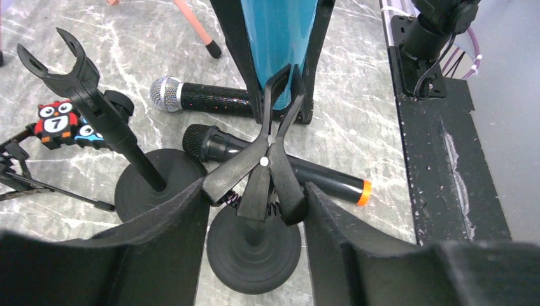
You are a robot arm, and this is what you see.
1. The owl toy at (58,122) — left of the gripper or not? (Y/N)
Y.
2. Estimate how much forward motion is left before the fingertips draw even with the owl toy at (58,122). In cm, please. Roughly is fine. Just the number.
19
